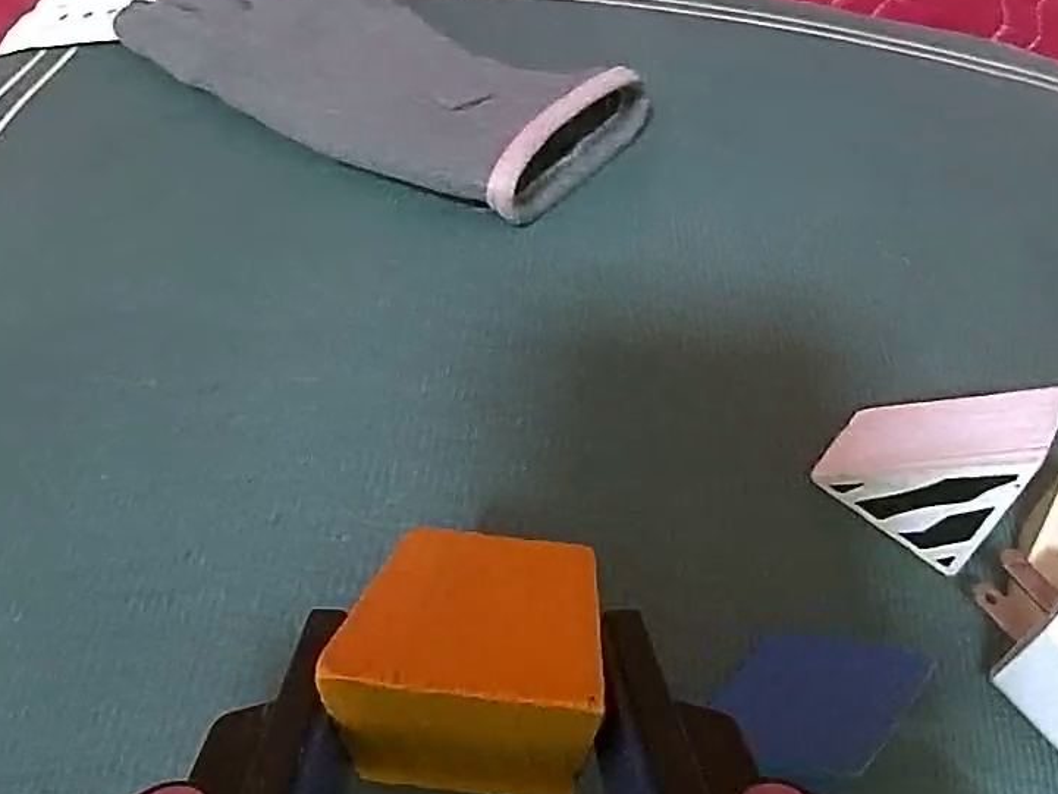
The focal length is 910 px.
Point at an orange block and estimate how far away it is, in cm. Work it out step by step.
Location: (471, 646)
Edge pixels: (323, 648), (606, 679)
Size in pixels = √((606 − 323)² + (679 − 648)²) = 285 px
Physical size ≈ 3.1 cm
Distance = focal length × physical size / size in pixels = 910 × 3.1 / 285 = 9.9 cm
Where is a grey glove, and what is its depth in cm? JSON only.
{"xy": [391, 88], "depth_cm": 27.6}
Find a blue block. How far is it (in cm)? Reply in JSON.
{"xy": [823, 697], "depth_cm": 14.6}
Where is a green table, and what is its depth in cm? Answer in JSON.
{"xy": [185, 470], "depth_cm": 19.0}
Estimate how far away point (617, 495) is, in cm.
19.2
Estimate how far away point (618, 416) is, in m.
0.208
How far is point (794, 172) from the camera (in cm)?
28.9
